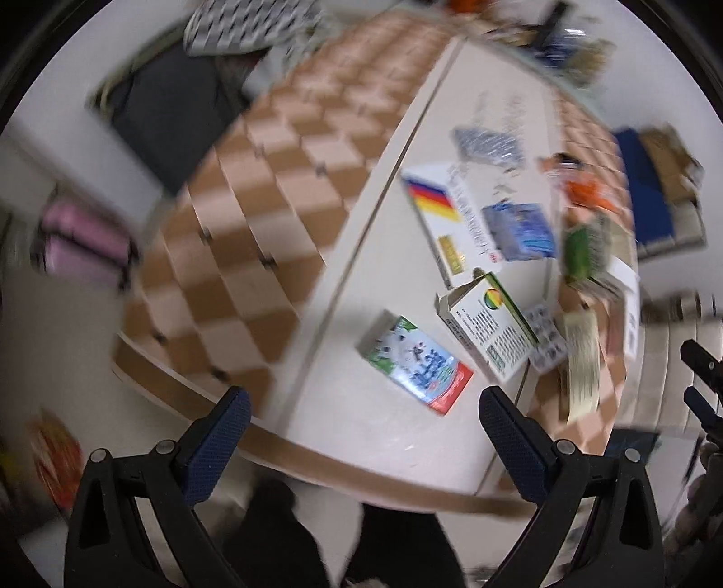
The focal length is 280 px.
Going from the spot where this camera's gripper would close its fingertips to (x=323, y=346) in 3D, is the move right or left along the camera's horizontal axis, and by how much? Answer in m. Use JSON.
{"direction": "left", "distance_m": 0.037}

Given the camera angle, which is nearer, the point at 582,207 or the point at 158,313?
the point at 158,313

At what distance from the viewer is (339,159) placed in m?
0.296

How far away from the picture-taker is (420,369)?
0.255 metres

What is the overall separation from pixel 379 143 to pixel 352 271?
0.177m

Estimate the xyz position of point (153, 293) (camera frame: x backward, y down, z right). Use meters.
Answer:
(-0.240, -0.013, -0.229)

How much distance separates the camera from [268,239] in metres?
0.267

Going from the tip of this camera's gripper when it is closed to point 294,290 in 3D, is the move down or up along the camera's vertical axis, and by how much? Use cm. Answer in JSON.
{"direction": "up", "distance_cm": 4.9}

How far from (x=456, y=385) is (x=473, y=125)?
0.374 metres

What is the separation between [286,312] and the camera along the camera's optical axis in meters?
0.256

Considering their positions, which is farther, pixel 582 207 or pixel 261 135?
pixel 582 207

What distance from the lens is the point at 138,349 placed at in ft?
0.745

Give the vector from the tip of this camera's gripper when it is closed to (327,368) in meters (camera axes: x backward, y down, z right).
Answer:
(-0.120, 0.023, -0.033)

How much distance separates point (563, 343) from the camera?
283 millimetres

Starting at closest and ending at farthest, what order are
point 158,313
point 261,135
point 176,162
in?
1. point 158,313
2. point 261,135
3. point 176,162

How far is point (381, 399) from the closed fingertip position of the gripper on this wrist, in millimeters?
134

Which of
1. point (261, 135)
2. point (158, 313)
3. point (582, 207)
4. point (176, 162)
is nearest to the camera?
point (158, 313)

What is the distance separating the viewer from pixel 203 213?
0.866 ft

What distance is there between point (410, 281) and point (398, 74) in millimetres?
371

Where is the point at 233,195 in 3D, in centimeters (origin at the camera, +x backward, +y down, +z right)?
(-27.2, -12.4, -14.6)

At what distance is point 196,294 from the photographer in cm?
24.7

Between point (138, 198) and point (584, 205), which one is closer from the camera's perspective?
point (584, 205)

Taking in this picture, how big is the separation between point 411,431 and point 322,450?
0.288 feet

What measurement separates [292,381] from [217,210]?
203mm

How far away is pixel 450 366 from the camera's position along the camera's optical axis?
25.7 cm

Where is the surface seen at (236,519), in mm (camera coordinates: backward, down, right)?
(-762, 833, -496)

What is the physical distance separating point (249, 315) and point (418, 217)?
0.667ft
